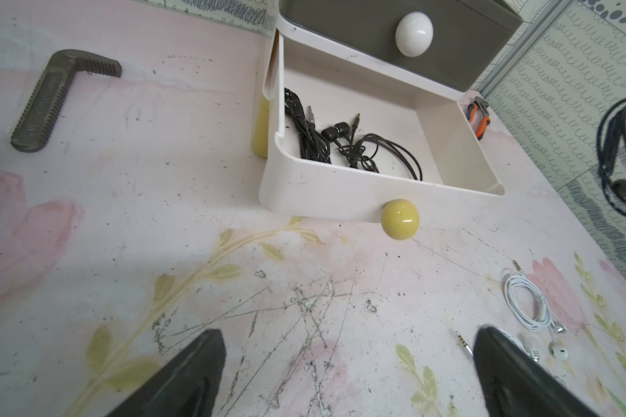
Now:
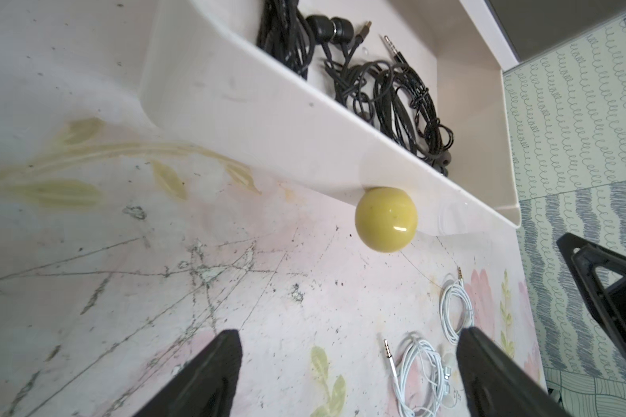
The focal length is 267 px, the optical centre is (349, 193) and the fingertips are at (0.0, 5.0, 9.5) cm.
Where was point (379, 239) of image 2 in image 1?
[396, 231]
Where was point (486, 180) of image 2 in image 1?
[474, 175]
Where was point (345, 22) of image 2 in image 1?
[342, 124]
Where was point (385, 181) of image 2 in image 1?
[392, 197]
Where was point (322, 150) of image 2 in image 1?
[349, 192]
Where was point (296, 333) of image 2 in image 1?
[379, 335]
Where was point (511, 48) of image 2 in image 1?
[453, 88]
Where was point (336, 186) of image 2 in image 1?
[365, 212]
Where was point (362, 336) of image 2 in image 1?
[435, 333]
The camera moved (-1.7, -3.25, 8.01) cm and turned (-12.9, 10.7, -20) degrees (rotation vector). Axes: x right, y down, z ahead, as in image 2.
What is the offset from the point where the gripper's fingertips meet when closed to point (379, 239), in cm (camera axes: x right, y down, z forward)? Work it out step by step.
Match in image 1: (396, 231)
Lens distortion: small
Corrected for the turn = (396, 231) rotated by (12.9, -10.7, 20) degrees = (341, 176)
Disparity in y = 176 - 239 = -63 px
Pixels from centre = 176 - 193 = -17 px
Depth = (focal length * move down - pixels from centre * move ahead) / disparity = (267 * (-3.25) - (-17) * 8.01) / (-63) = (-867.75 - (-136.17)) / (-63) = -731.58 / (-63) = 11.6 cm
Right of the camera = (x - centre x) * depth / focal length = (379 - 349) * 11.6 / 267 = 1.3 cm
Down from the camera = (y - centre y) * depth / focal length = (239 - 193) * 11.6 / 267 = 2.0 cm
Offset = (right, down, depth) - fingertips = (1.3, 2.0, 11.6) - (0.0, 5.0, 9.5) = (1.3, -3.0, 2.1) cm
Would closing now pinch that exact spot? no
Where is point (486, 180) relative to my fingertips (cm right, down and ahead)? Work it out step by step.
Match in image 1: (474, 175)
Lens distortion: small
Corrected for the turn = (474, 175) rotated by (12.9, -10.7, 20) degrees = (429, 151)
Disparity in x = 429 - 486 = -57 px
Pixels from centre = 429 - 349 = 80 px
Depth = (focal length * move right - pixels from centre * move ahead) / disparity = (267 * (-1.7) - 80 * 8.01) / (-57) = (-453.9 - 640.8) / (-57) = -1094.7 / (-57) = 19.2 cm
Right of the camera = (x - centre x) * depth / focal length = (486 - 349) * 19.2 / 267 = 9.9 cm
Down from the camera = (y - centre y) * depth / focal length = (180 - 193) * 19.2 / 267 = -0.9 cm
Offset = (right, down, depth) - fingertips = (9.9, -0.9, 19.2) - (0.0, 5.0, 9.5) = (9.9, -5.9, 9.7) cm
Would closing now pinch that exact spot? no
